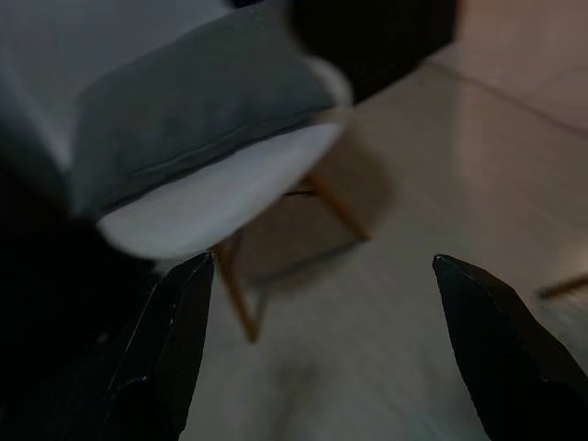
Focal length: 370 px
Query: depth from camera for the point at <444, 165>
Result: about 93.6 cm
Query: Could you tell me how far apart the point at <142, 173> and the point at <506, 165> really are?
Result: about 81.3 cm
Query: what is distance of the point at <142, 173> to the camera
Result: about 50.4 cm
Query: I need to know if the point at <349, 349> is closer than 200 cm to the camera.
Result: yes
